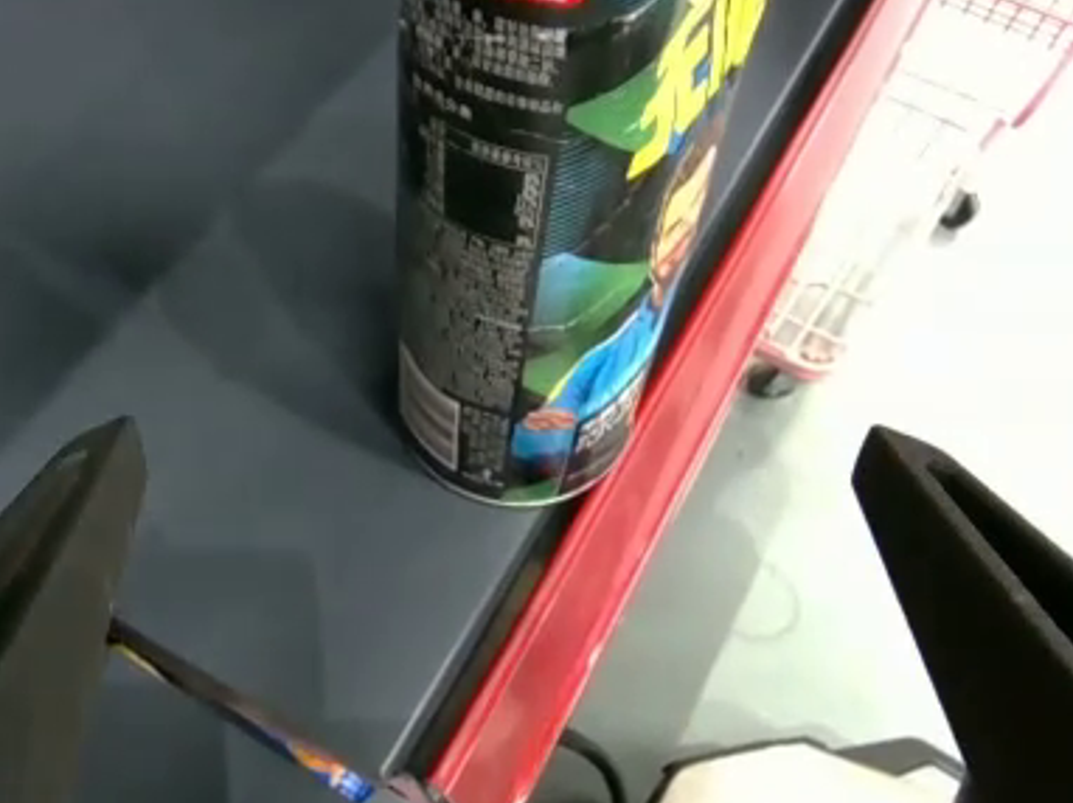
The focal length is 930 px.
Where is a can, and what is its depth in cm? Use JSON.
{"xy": [571, 71], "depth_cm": 14.1}
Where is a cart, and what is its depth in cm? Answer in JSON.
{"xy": [872, 214], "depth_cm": 151.9}
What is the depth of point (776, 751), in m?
0.959
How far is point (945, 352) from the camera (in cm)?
140.9
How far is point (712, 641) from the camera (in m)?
1.189
